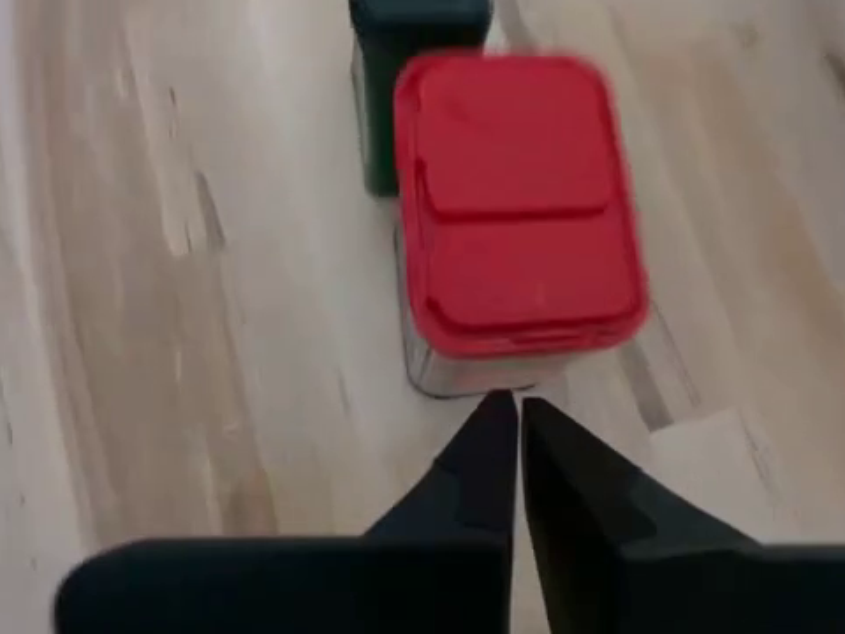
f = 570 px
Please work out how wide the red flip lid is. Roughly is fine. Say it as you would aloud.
forty-six millimetres
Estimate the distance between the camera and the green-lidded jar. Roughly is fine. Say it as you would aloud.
one hundred nineteen millimetres
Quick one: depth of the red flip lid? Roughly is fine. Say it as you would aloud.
one hundred nine millimetres
